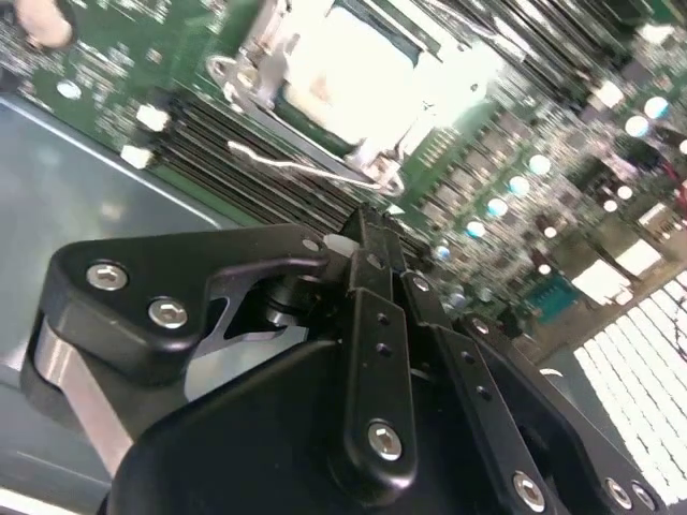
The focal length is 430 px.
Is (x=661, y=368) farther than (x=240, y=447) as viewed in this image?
Yes

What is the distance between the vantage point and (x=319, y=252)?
0.110m

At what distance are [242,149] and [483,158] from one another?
11.1cm

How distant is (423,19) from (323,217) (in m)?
0.097

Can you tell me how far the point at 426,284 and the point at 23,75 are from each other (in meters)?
0.197

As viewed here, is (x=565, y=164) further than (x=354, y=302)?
Yes

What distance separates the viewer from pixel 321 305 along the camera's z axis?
11.4cm

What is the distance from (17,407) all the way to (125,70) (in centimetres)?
20.9

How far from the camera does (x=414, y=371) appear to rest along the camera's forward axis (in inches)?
3.67

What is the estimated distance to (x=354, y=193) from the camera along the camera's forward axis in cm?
21.0

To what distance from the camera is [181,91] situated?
0.184 m

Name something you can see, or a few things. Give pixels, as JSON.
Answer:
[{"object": "wire locking lever", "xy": [291, 162]}]

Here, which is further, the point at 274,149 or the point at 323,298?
the point at 274,149

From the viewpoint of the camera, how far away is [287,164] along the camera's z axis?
0.202 metres

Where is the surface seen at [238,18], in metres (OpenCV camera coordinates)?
(-0.041, -0.096, 0.171)

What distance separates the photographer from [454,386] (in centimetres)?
8.3

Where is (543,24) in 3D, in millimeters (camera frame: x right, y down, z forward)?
(80, -91, 166)

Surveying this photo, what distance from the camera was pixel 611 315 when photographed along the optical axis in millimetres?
202
